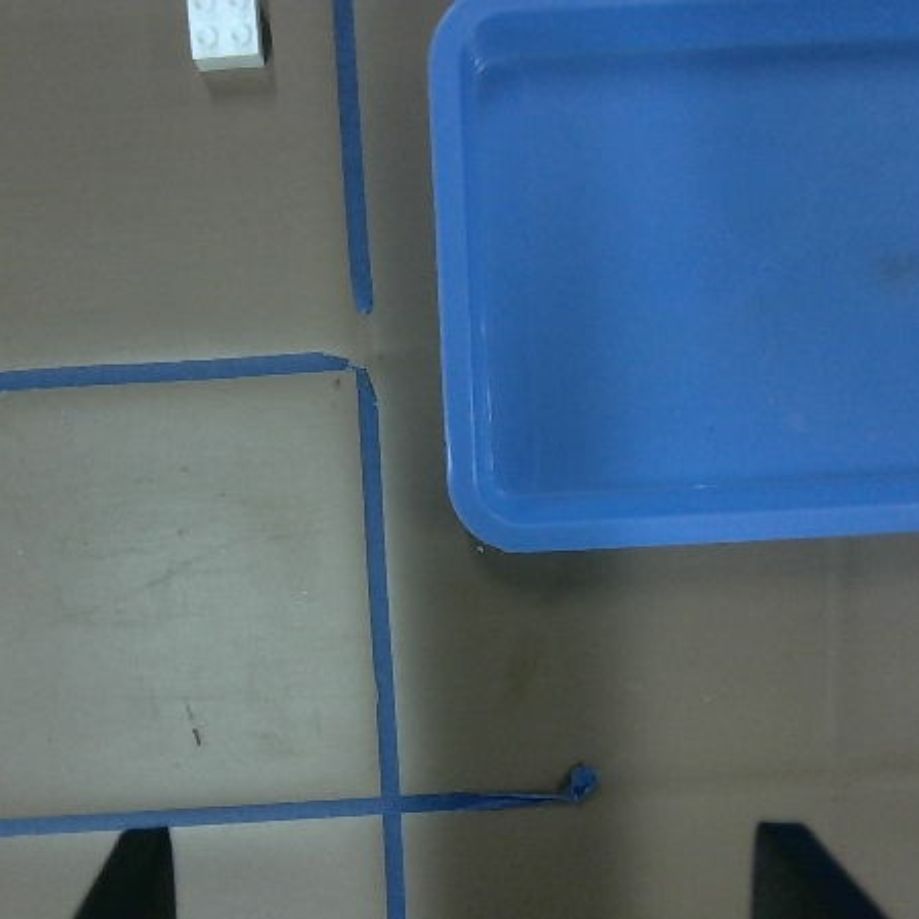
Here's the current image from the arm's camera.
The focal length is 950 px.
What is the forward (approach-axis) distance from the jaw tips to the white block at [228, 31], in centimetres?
31.5 centimetres
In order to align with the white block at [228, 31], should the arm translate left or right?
left
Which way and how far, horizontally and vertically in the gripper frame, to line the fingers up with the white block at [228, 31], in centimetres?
left by 9.3 centimetres, then up by 24.2 centimetres
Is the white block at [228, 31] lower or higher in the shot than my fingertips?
higher
